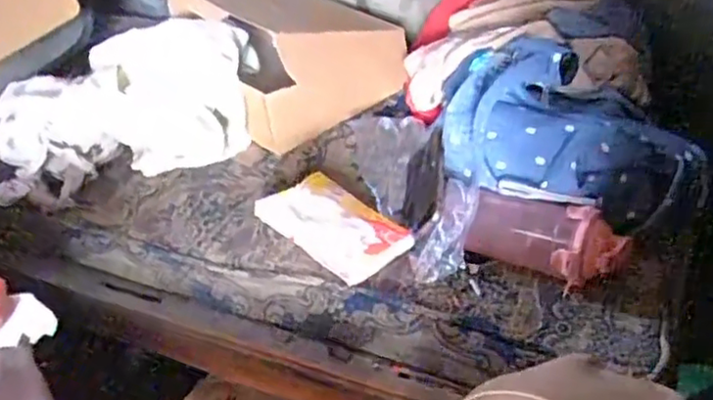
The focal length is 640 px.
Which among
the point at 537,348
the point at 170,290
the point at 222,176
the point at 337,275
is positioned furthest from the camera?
the point at 222,176

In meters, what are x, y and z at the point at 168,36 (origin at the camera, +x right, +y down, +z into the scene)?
(-0.250, -0.219, 0.886)

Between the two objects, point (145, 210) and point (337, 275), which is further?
point (145, 210)

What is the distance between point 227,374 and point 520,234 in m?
0.389

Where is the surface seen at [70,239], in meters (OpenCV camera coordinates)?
(-0.359, 0.050, 0.835)

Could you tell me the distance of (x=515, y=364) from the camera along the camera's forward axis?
63.5 cm

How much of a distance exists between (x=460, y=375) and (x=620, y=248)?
21.1 centimetres

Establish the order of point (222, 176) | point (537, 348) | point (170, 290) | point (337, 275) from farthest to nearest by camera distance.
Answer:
1. point (222, 176)
2. point (170, 290)
3. point (337, 275)
4. point (537, 348)

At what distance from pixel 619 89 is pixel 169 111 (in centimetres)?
57.3

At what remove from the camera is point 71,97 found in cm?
84.1

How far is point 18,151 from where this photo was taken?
0.856m

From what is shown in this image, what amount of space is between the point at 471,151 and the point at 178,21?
0.434 metres

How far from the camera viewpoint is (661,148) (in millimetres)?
682

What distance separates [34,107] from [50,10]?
166mm

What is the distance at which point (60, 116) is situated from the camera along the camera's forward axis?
33.02 inches

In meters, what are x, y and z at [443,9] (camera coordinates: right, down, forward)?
(0.128, -0.281, 0.943)

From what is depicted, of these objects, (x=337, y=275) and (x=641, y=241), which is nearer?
(x=641, y=241)

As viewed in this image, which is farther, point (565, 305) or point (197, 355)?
point (197, 355)

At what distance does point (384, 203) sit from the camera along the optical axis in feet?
2.664

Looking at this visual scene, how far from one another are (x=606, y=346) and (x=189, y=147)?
1.890 ft

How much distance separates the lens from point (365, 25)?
993mm

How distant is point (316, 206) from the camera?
0.715 meters

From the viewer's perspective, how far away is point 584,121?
0.729 meters
